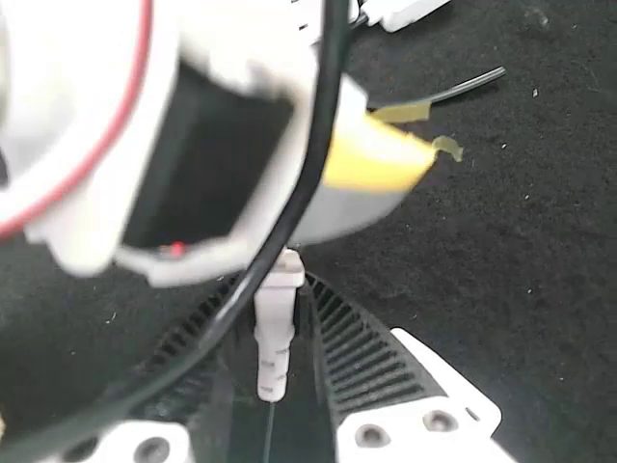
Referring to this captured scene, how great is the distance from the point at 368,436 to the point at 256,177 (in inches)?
1.93

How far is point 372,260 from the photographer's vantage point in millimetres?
195

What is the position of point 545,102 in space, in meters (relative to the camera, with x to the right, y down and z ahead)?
(0.127, -0.064, 0.231)

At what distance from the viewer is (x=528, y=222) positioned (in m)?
0.20

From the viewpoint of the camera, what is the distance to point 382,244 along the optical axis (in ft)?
0.65

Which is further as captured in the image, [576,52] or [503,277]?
[576,52]

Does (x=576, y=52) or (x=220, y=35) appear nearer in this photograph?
(x=220, y=35)

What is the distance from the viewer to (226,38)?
0.06 metres

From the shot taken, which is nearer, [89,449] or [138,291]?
[89,449]

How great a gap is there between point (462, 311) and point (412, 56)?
136 millimetres

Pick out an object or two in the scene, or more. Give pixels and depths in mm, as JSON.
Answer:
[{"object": "plug", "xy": [272, 356], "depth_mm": 124}]

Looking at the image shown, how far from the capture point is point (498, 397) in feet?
0.58

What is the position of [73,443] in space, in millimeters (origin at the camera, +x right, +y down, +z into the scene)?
(-37, 35, 71)

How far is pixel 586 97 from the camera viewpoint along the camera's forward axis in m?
0.23

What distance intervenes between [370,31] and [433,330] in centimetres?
16.1

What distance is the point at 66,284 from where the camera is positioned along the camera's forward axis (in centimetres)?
18.5

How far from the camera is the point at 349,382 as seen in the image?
0.09 m

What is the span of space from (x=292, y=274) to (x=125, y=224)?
0.06 meters
